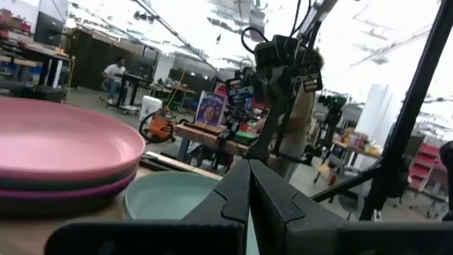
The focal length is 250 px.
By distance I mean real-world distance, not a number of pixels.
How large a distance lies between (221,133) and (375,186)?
1.467 meters

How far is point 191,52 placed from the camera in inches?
220.39

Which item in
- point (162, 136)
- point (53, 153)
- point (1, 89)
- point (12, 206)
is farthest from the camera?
point (162, 136)

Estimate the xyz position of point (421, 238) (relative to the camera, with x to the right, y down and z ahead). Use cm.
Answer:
(2.8, 1.6, 3.5)

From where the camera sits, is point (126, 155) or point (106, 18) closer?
point (126, 155)

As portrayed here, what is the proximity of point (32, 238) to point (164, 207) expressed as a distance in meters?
0.131

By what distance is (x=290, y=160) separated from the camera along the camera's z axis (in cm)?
198.6

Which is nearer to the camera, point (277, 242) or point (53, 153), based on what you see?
point (277, 242)

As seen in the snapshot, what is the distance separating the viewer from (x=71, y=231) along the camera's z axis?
0.033 m

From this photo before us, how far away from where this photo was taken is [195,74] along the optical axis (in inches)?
220.33

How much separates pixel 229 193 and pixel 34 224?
0.683 feet

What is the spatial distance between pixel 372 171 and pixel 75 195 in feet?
2.527

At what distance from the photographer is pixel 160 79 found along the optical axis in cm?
564.4

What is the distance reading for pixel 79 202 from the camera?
0.212 metres

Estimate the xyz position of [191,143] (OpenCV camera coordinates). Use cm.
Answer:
(-28.7, 13.5, 209.7)

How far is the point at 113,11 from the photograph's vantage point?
5.431 m

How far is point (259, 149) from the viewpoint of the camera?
2.472 ft

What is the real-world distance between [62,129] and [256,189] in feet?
1.091

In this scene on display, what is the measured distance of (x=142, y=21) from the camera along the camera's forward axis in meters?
5.467

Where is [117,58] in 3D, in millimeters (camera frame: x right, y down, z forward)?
(-2435, -1561, 5603)

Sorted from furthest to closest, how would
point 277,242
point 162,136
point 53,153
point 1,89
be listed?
point 162,136
point 1,89
point 53,153
point 277,242

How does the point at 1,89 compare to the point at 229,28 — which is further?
the point at 229,28

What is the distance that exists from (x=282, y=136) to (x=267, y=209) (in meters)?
1.925
